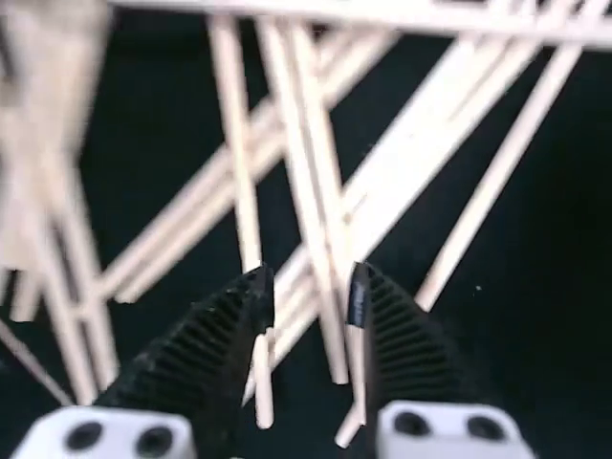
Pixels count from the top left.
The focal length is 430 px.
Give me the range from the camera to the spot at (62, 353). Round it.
0.17 meters
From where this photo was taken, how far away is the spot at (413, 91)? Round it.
0.12 meters
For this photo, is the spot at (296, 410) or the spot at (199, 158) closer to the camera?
the spot at (199, 158)
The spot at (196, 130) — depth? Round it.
0.13 meters
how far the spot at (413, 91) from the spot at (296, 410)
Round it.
0.12 meters
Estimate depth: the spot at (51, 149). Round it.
0.14 meters
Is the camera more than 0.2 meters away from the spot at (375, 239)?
no
